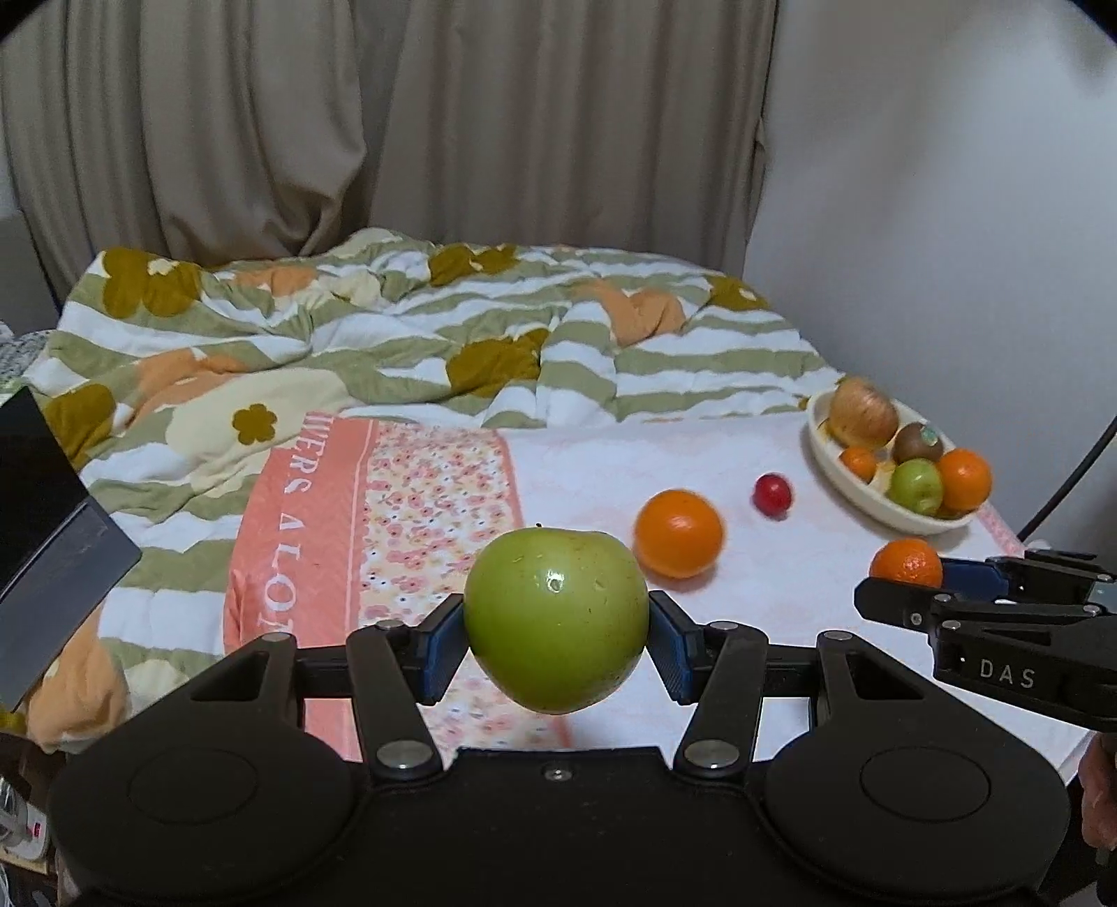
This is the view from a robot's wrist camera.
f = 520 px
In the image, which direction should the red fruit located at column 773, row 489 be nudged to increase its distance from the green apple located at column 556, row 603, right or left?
right
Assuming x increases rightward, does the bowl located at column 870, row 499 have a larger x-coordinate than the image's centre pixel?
yes
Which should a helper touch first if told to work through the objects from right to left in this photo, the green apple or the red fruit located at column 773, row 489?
the red fruit
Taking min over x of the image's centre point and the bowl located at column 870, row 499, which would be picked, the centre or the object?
the centre
